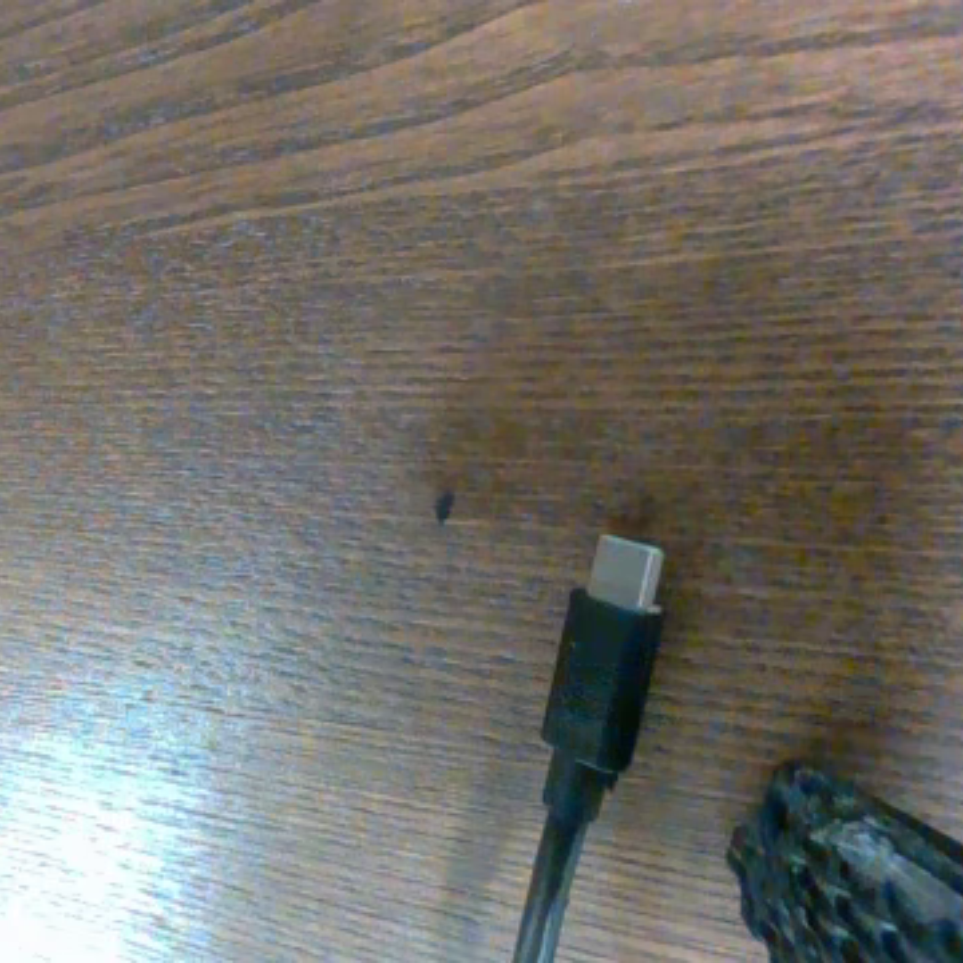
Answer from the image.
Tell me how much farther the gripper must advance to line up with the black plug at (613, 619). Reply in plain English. 0.9 cm ahead.
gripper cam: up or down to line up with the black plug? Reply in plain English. Nudge it up.
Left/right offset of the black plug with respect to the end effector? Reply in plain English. About 2.9 cm to the right, I think.
